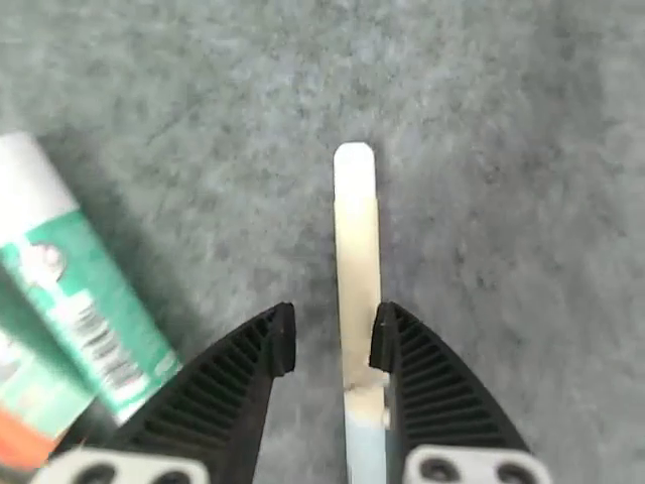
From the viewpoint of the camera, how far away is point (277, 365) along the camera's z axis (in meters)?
0.113

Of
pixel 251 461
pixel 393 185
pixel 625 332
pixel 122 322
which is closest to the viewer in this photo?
pixel 251 461

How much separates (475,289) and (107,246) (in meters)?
0.108

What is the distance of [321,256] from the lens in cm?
13.3

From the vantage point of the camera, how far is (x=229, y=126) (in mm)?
124

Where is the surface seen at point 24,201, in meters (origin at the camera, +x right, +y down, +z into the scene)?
(-0.069, -0.009, 0.102)

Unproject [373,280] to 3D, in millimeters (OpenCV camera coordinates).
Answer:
(12, 11, 130)

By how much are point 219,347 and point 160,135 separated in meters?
0.058

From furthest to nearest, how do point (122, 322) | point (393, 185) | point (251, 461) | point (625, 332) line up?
point (625, 332), point (393, 185), point (122, 322), point (251, 461)

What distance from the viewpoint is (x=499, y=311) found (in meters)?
0.145

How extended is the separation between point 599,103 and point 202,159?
0.121 m

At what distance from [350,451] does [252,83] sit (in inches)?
4.34

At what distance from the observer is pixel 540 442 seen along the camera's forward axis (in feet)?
0.511

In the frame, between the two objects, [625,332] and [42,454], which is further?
[625,332]

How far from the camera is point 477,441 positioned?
8.0cm

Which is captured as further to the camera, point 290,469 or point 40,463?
point 290,469

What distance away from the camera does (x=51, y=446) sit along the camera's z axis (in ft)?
0.382

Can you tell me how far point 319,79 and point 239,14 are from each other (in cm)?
2.6

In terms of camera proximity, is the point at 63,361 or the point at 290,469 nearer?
the point at 63,361

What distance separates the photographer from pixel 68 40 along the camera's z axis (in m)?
0.114

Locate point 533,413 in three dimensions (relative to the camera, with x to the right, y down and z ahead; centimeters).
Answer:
(6.7, 5.8, 15.4)

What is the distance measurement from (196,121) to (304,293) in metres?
0.057

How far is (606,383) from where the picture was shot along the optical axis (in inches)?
6.17
